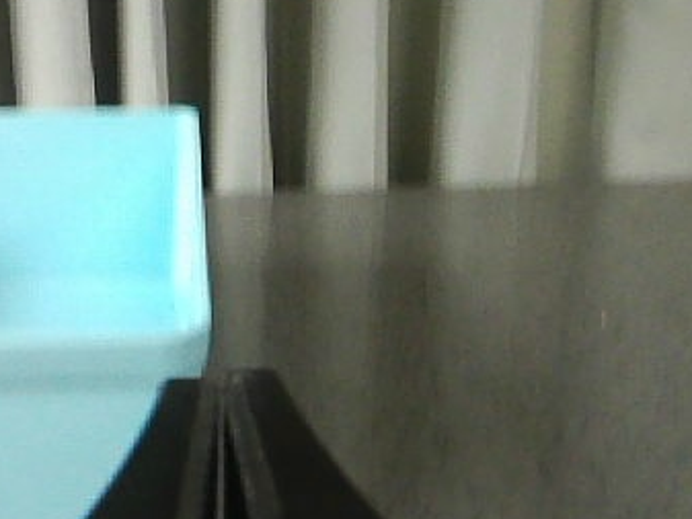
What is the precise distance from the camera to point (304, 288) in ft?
1.99

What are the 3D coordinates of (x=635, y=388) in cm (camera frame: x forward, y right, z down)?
(49.8, 13.5, 6.0)

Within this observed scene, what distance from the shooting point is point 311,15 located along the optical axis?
2.482 ft

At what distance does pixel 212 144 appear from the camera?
775 millimetres

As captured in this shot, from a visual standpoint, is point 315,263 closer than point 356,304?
No

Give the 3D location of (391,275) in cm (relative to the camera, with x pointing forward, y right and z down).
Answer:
(62.7, 2.7, 1.0)

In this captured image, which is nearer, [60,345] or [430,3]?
[60,345]

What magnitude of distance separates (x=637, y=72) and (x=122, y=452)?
61.3 cm

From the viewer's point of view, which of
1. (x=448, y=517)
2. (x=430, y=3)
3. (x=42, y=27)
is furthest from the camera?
(x=430, y=3)

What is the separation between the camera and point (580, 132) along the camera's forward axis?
0.82 m

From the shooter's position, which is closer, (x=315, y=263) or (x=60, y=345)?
(x=60, y=345)

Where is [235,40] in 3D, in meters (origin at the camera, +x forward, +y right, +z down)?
(0.736, -0.082, -0.163)

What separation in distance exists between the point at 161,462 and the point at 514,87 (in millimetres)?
710

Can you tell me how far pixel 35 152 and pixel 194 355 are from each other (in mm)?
319

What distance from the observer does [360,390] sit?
0.49 meters

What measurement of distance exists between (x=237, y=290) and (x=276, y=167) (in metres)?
0.22

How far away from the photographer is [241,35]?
2.412 feet

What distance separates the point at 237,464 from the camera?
0.10 m

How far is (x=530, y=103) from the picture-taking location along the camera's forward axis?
30.67 inches

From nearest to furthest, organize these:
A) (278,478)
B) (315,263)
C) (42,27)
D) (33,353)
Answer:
1. (278,478)
2. (33,353)
3. (315,263)
4. (42,27)

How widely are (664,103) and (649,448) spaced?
436 millimetres

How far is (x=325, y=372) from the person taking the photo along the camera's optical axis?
19.80 inches

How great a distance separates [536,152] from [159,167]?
1.146 feet
